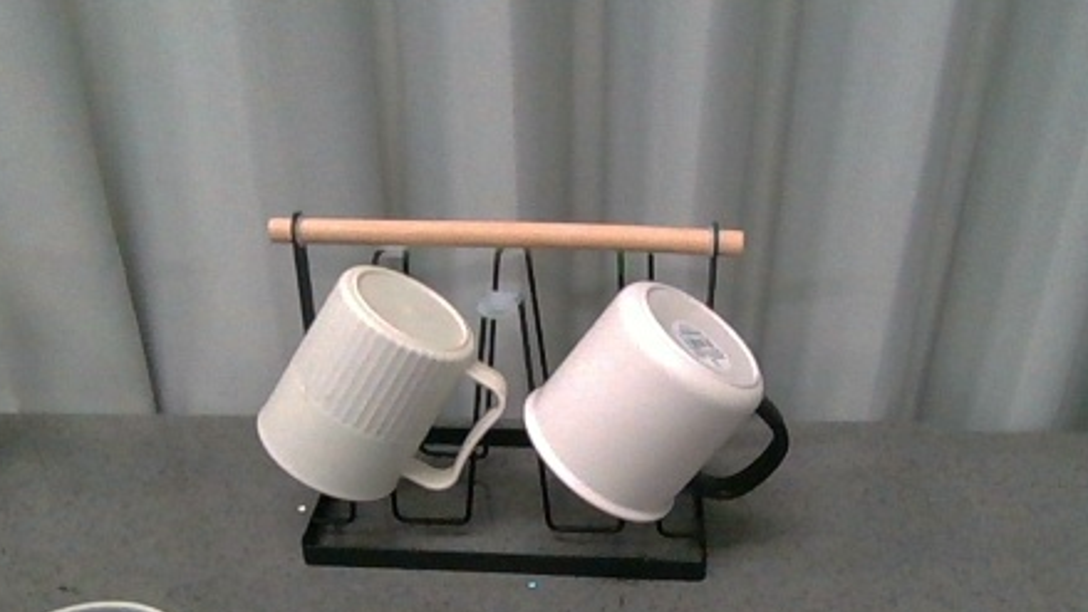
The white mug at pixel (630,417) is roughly 4.3 inches across.
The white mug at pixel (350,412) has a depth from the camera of 18.7 inches.
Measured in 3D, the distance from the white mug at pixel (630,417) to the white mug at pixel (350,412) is 5.3 inches.
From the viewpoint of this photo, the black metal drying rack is 23.4 inches away.
